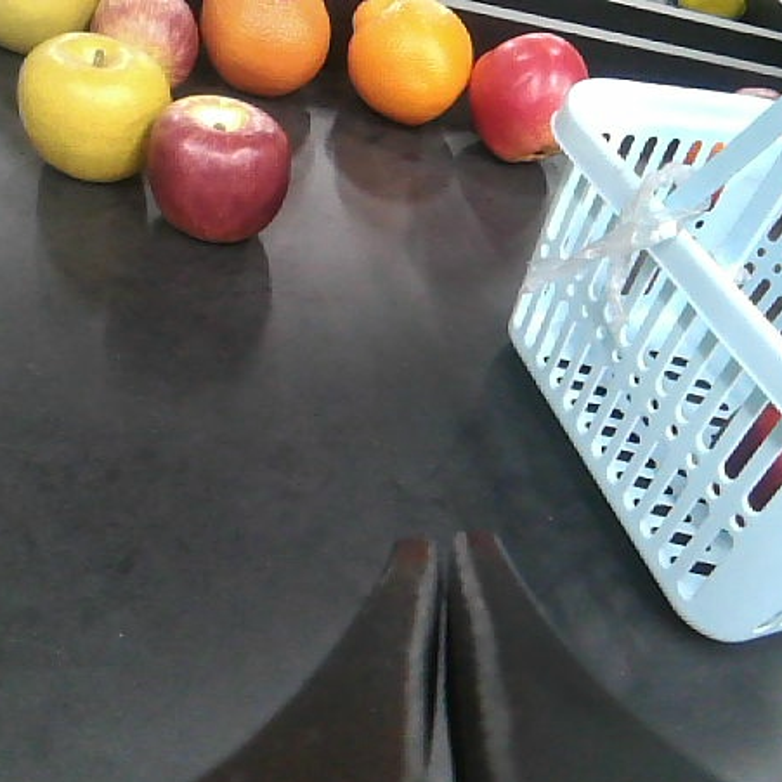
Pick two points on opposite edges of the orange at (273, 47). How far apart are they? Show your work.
True size ≈ 8.8 cm
Endpoints: (205, 47), (328, 47)
Size in pixels = 328 − 205 = 123 px
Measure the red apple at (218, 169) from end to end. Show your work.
True size ≈ 8.2 cm
Endpoints: (218, 96), (218, 241)
Size in pixels = 241 − 96 = 145 px
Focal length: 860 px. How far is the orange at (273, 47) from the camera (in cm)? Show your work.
Distance = focal length × true size / size in pixels = 860 × 8.8 / 123 = 61.5 cm
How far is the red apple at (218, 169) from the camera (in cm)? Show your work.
Distance = focal length × true size / size in pixels = 860 × 8.2 / 145 = 48.6 cm
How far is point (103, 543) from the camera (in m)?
0.345
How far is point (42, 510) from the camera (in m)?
0.347
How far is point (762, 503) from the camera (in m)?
0.371
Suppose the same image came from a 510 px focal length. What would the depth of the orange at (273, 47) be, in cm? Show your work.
Distance = focal length × true size / size in pixels = 510 × 8.8 / 123 = 36.5 cm
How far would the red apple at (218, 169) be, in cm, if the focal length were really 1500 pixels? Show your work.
Distance = focal length × true size / size in pixels = 1500 × 8.2 / 145 = 84.8 cm
